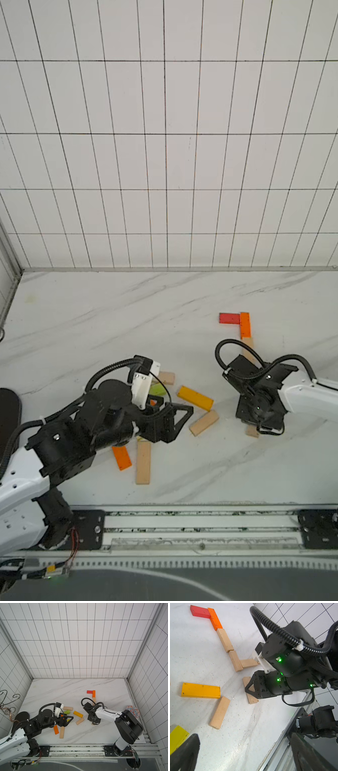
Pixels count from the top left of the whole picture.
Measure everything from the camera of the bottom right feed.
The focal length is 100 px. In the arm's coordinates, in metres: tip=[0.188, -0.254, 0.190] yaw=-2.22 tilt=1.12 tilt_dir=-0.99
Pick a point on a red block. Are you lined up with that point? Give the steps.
Red block: at (199, 611)
Where the gripper would land, going straight down: (195, 742)
Gap right in the picture ≈ -0.073 m (measured in the arm's xy plane; from this camera angle, the point appears right of the landing spot)
Gap up in the picture ≈ 0.364 m
Picture right, in the arm's axes = (cos(yaw), sin(yaw)) = (cos(-2.22), sin(-2.22)) = (-0.605, -0.797)
Picture up, in the arm's axes = (-sin(yaw), cos(yaw)) = (0.797, -0.605)
Move = gap right · picture right + gap up · picture up = -0.073 · (-0.605, -0.797) + 0.364 · (0.797, -0.605) = (0.334, -0.162) m
Goal = tip + move = (0.188, -0.254) + (0.334, -0.162) = (0.522, -0.416) m
Distance to move = √(0.334² + (-0.162)²) = 0.371 m
Lined up (within 0.02 m)? 0.371 ≥ 0.02, so no
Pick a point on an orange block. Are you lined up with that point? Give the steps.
Orange block: at (215, 618)
Where the gripper would land, going straight down: (195, 742)
Gap right in the picture ≈ -0.019 m (measured in the arm's xy plane; from this camera angle, the point appears right of the landing spot)
Gap up in the picture ≈ 0.375 m
Picture right, in the arm's axes = (cos(yaw), sin(yaw)) = (cos(-2.22), sin(-2.22)) = (-0.605, -0.797)
Picture up, in the arm's axes = (-sin(yaw), cos(yaw)) = (0.797, -0.605)
Move = gap right · picture right + gap up · picture up = -0.019 · (-0.605, -0.797) + 0.375 · (0.797, -0.605) = (0.310, -0.212) m
Goal = tip + move = (0.188, -0.254) + (0.310, -0.212) = (0.498, -0.466) m
Distance to move = √(0.310² + (-0.212)²) = 0.376 m
Lined up (within 0.02 m)? 0.376 ≥ 0.02, so no
